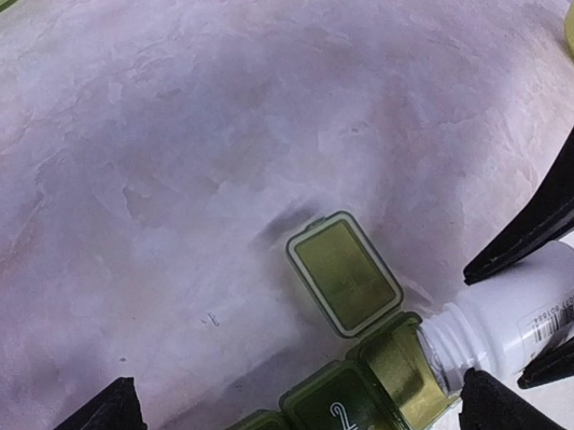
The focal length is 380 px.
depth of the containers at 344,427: 10.4 cm.
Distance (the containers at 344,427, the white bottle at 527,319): 6.3 cm.
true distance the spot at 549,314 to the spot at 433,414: 5.4 cm.
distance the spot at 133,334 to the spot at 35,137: 10.2 cm.
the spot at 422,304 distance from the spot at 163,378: 10.7 cm.
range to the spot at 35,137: 14.8 cm.
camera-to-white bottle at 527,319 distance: 8.7 cm.
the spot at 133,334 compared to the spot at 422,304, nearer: The spot at 133,334.
